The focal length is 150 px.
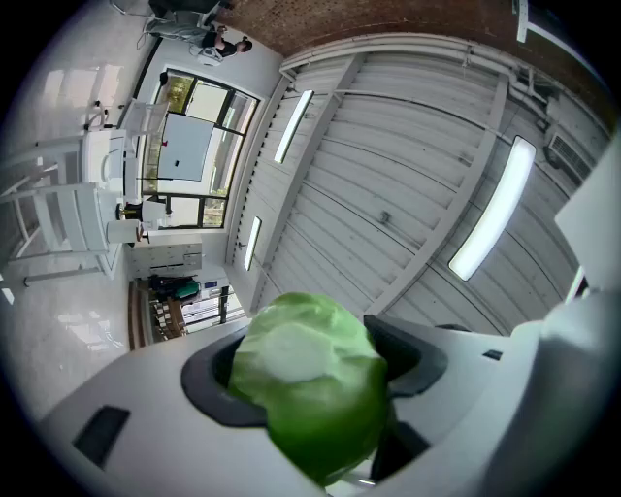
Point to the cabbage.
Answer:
(311, 382)

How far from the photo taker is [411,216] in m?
1.232

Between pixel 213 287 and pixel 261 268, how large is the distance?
3.092 m

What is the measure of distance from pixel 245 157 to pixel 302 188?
77.40 inches

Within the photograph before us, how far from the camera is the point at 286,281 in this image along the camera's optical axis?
2498 millimetres

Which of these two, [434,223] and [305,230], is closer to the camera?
[434,223]

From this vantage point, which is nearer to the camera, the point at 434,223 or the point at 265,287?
the point at 434,223

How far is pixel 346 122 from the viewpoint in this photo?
1.513 m

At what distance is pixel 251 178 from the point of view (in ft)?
10.167

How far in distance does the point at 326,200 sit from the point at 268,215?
1.378 metres

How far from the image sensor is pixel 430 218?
3.693ft

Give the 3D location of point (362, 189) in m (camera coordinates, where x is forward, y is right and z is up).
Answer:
(1.520, 0.556, 0.640)

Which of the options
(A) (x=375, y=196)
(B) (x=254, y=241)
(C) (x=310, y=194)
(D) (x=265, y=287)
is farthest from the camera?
(D) (x=265, y=287)

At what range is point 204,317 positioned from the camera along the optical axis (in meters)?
5.177

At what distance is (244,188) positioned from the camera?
10.484ft

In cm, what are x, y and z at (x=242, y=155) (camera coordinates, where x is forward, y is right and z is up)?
(284.3, -160.6, 209.6)

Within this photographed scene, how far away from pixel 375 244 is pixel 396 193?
0.564 m

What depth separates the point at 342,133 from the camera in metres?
1.578
